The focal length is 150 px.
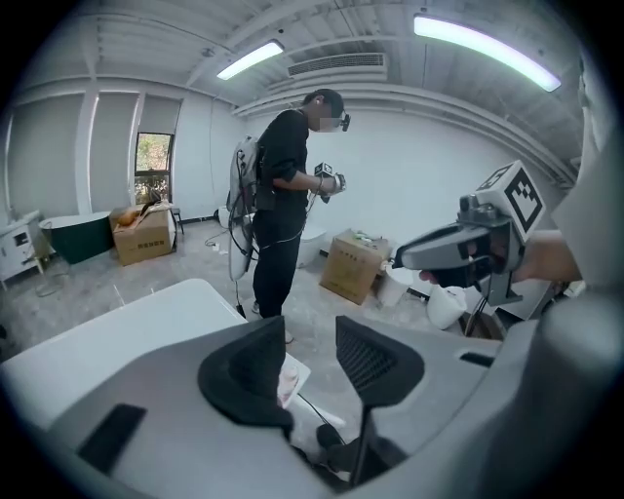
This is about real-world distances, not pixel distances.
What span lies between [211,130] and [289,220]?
3.447 m

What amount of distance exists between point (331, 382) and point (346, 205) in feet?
7.223

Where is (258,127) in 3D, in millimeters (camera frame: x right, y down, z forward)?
(-1217, -2763, 2696)

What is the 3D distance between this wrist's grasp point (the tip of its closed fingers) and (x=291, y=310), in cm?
142.9

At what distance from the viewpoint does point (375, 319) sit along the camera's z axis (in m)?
1.479

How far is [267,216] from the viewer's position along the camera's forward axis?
2.300 feet

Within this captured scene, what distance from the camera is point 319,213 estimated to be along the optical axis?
2.506 meters

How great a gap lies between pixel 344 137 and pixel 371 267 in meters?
1.990

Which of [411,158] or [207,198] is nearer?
[411,158]

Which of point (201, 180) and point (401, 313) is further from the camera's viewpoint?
point (201, 180)

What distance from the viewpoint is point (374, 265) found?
4.725ft

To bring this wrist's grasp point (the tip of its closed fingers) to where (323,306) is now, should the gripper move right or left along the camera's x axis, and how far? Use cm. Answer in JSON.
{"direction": "right", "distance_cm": 11.2}

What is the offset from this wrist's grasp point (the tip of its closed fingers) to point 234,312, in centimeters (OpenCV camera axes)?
(-35.8, 23.9, 47.8)

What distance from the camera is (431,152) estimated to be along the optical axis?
4.717 feet

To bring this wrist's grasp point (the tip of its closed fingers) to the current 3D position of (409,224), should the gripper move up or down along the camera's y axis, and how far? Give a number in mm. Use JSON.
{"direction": "up", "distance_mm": 380}

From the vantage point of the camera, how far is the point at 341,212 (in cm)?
230.5

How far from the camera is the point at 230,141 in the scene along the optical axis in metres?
2.705

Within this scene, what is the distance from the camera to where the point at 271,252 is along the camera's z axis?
76.9 centimetres

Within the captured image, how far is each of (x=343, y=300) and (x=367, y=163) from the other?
194.2cm

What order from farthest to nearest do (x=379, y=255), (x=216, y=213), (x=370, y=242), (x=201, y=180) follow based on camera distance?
(x=216, y=213) → (x=201, y=180) → (x=370, y=242) → (x=379, y=255)

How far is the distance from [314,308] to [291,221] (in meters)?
1.094

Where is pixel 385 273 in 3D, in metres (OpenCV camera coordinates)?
(0.899, 0.315, 1.679)

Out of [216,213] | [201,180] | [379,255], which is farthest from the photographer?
[216,213]

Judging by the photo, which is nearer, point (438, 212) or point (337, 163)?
point (438, 212)

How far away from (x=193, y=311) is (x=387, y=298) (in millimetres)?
1872

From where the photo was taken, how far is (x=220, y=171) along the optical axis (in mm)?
2834

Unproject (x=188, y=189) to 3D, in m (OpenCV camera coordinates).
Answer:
(-2.570, -1.215, 2.413)
